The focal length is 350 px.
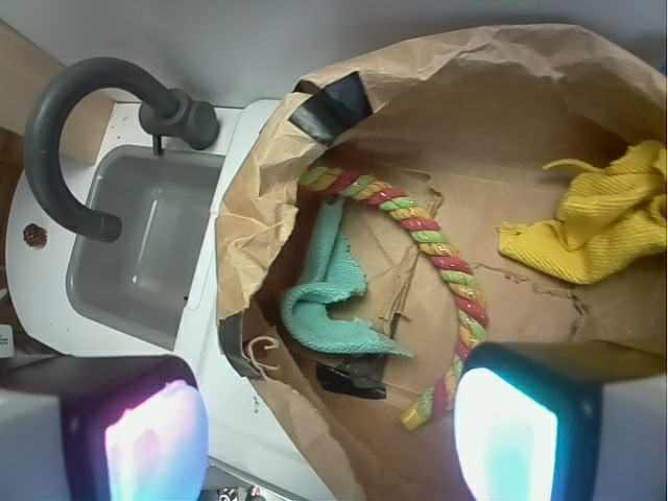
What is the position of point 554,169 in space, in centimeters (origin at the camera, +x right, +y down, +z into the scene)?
(15.6, -5.7, 21.8)

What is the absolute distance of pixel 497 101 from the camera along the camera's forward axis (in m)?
0.206

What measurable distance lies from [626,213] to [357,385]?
0.605 feet

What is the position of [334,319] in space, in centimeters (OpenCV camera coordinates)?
(1.2, 4.5, 24.1)

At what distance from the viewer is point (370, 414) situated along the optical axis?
8.79 inches

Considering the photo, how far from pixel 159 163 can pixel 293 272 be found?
0.220 m

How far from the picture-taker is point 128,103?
0.377 m

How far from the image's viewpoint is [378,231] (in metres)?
0.250

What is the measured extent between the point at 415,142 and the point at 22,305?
0.464m

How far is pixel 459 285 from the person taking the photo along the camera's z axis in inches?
8.47

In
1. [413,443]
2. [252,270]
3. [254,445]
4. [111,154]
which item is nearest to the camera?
[252,270]

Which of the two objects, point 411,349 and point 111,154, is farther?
point 111,154

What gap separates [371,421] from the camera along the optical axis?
0.719 ft

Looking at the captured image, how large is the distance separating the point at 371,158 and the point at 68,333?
1.171 feet

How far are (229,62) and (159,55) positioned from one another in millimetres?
64

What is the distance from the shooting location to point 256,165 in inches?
6.51

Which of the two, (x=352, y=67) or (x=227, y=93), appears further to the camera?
(x=227, y=93)

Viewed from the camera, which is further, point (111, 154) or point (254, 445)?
point (111, 154)

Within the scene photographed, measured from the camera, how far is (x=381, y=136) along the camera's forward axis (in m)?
0.252

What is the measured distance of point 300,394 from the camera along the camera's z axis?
12.8cm

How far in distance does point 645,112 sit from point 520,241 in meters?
0.095

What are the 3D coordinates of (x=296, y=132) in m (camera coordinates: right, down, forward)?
(-0.010, -0.058, 0.162)

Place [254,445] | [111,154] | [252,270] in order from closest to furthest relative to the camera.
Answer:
[252,270] < [254,445] < [111,154]
